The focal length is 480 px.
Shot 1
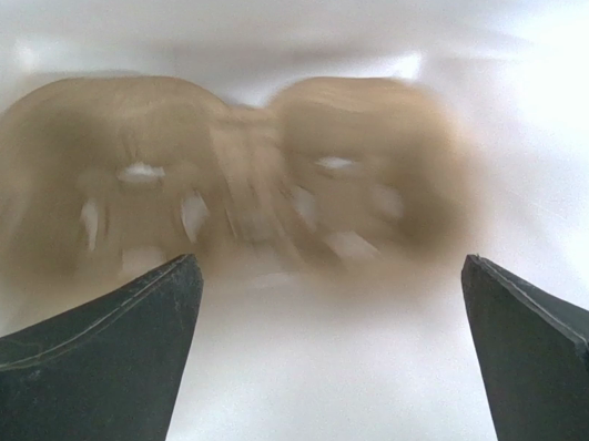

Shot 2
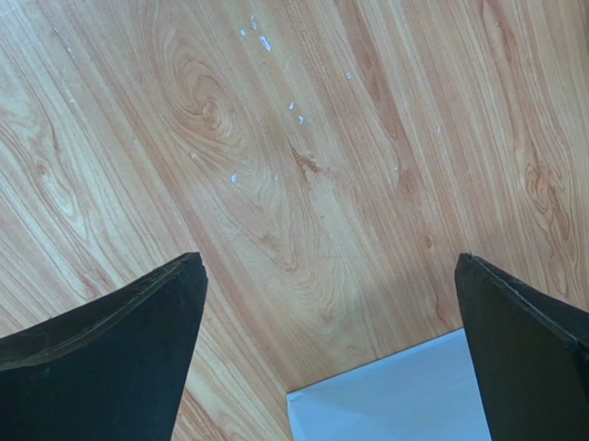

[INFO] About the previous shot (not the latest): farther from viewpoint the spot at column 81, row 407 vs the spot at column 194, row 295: The spot at column 194, row 295.
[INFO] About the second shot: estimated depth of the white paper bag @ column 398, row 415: 30.0cm.
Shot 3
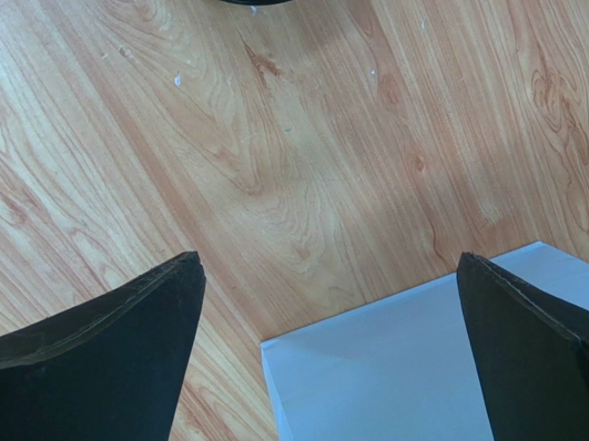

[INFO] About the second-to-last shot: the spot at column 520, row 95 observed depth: 32.7cm.
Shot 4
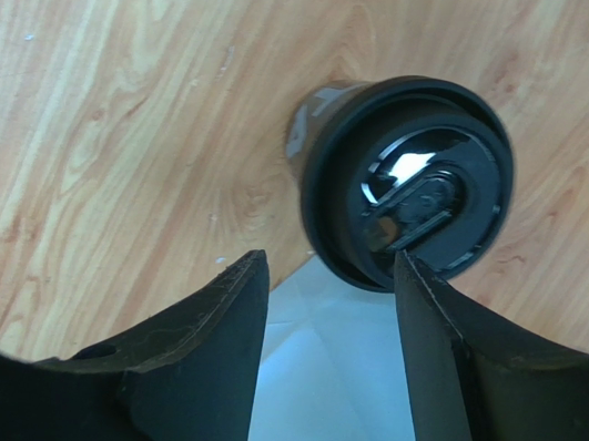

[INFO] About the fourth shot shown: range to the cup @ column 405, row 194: 16.9cm.
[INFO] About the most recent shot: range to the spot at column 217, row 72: 23.9cm.
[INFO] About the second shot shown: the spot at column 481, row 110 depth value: 32.1cm.
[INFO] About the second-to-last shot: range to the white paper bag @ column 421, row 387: 22.8cm.
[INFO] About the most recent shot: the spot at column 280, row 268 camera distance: 29.4cm.
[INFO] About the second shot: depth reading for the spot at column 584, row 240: 38.5cm.
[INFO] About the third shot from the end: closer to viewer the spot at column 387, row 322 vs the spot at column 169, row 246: The spot at column 169, row 246.
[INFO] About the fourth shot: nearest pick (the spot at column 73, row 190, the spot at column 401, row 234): The spot at column 401, row 234.
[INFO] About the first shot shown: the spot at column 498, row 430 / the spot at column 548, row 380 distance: 3.6cm.
